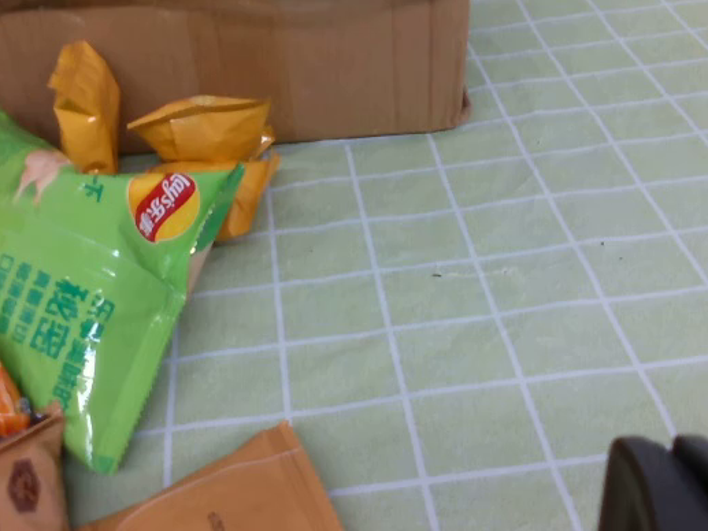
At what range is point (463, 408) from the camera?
336 millimetres

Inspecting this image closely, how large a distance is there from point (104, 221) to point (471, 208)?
19.5 centimetres

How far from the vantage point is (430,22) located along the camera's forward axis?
0.44 metres

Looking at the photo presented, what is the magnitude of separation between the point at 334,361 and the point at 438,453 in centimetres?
6.4

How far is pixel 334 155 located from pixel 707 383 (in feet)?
0.78

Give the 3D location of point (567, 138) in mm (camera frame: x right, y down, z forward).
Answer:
(122, -72, 481)

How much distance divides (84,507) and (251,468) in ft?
0.22

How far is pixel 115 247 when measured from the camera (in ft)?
1.06

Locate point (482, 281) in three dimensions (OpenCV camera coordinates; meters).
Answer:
(0.061, 0.007, 0.394)

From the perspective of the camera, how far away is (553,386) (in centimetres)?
34.3

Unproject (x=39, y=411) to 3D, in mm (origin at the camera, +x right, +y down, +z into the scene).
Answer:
(-120, 56, 314)

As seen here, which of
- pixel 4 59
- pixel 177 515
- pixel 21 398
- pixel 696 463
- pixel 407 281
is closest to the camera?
pixel 696 463

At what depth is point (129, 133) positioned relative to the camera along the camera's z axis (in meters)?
0.46

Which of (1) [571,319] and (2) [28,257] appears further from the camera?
(1) [571,319]

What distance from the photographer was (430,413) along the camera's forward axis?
1.099 feet

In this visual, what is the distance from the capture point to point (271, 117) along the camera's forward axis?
1.562ft

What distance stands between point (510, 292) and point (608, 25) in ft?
0.93

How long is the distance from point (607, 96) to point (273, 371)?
286 mm

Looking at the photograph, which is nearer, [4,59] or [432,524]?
[432,524]

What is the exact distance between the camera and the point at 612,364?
0.35m

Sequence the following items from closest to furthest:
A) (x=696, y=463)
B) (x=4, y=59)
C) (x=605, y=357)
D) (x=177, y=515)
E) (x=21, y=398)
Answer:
(x=696, y=463) < (x=177, y=515) < (x=21, y=398) < (x=605, y=357) < (x=4, y=59)

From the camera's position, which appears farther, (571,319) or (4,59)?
(4,59)

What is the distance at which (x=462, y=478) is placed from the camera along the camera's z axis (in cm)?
31.1
